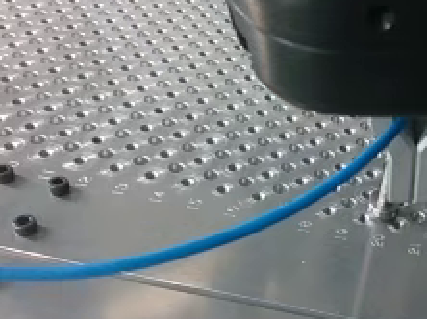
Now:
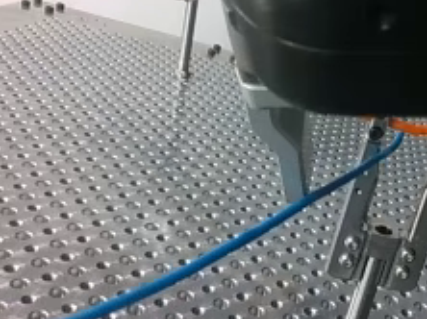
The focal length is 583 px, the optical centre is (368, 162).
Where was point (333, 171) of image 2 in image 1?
hidden
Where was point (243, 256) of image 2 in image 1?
hidden
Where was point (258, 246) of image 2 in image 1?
hidden
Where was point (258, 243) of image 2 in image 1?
hidden
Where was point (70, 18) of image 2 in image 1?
out of view
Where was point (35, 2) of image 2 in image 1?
out of view
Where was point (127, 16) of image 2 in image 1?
out of view
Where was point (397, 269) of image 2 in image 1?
out of view
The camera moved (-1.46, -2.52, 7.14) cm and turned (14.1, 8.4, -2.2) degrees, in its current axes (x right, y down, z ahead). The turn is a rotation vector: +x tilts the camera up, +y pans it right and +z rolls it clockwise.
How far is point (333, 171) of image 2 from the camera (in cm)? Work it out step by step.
Match in image 1: hidden, so can't triangulate
Estimated depth ≈ 53.3 cm
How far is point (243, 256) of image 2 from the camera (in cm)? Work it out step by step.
Match in image 1: hidden, so can't triangulate
Estimated depth ≈ 37.6 cm
